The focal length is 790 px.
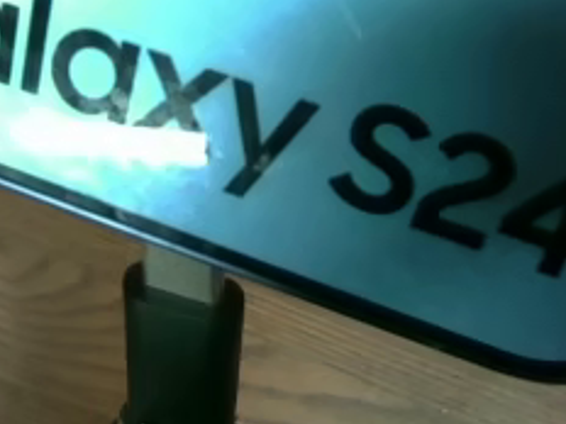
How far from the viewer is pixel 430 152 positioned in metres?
0.05

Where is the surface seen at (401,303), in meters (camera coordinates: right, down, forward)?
(0.007, 0.006, 0.052)

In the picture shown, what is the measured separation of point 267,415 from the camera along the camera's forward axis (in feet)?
1.27

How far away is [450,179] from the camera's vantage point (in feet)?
0.16

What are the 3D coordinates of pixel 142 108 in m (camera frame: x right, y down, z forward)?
(-0.009, -0.007, 0.052)

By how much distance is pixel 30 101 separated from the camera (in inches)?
2.14

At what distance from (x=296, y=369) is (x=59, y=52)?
0.34m

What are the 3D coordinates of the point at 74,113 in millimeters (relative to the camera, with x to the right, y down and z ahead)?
(-14, -7, 53)

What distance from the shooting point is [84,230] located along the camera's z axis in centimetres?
42.9

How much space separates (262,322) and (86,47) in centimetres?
34.0

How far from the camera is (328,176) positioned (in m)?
0.05

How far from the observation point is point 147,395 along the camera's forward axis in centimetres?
8.4

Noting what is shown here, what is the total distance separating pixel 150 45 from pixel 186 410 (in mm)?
46

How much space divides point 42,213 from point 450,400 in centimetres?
23.9

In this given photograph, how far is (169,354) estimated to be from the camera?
0.268 ft

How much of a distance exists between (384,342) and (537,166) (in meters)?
0.32

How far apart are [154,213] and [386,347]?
0.32 m

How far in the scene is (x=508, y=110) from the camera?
4.5 cm
